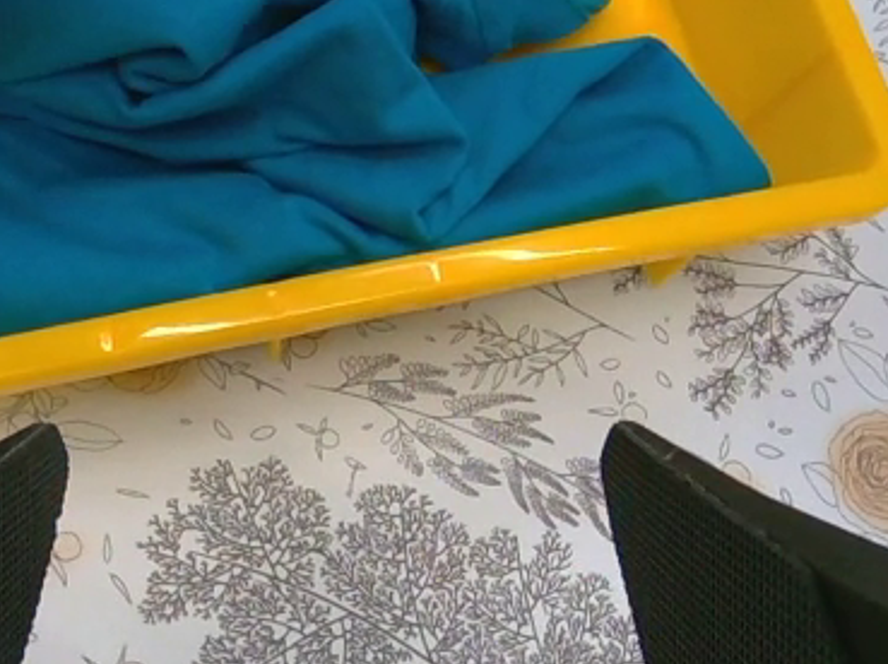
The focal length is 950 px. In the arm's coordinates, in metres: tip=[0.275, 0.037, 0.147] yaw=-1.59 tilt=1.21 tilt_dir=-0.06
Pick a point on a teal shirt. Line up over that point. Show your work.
Teal shirt: pixel (244, 49)
Where the gripper would land: (285, 538)
Offset right in the image ~ -0.018 m
Offset up in the image ~ 0.119 m
Image right, in the arm's axes = (cos(yaw), sin(yaw)) = (cos(-1.59), sin(-1.59)) = (-0.019, -1.000)
Image up, in the arm's axes = (-sin(yaw), cos(yaw)) = (1.000, -0.019)
Move = offset right * image right + offset up * image up = -0.018 * (-0.019, -1.000) + 0.119 * (1.000, -0.019) = (0.119, 0.016) m
Target = tip + move = (0.275, 0.037) + (0.119, 0.016) = (0.394, 0.053) m
Distance to move = sqrt(0.119**2 + 0.016**2) = 0.120 m
Lined up before moving (within 0.02 m)? 0.120 >= 0.02, so no
